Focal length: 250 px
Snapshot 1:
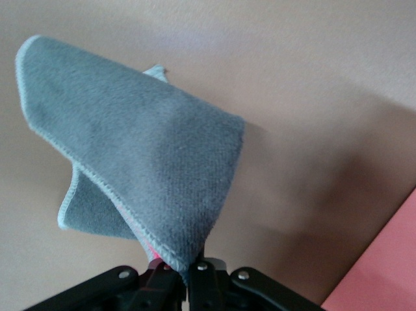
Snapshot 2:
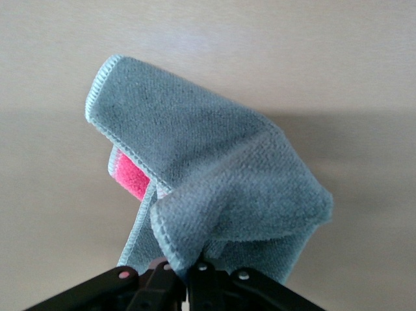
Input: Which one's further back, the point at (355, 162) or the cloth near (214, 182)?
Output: point at (355, 162)
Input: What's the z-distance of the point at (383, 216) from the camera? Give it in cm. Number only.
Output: 16.0
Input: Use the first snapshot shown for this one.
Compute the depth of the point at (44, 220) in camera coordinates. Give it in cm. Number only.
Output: 21.5
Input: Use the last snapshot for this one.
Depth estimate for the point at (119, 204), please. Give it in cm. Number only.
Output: 17.5
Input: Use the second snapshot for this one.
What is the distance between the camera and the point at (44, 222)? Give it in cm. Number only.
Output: 18.6
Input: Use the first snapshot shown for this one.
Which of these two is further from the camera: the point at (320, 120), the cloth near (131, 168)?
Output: point at (320, 120)
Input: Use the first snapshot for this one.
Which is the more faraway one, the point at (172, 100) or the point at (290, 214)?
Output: point at (290, 214)
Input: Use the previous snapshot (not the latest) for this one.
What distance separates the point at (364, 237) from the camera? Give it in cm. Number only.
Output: 19.5
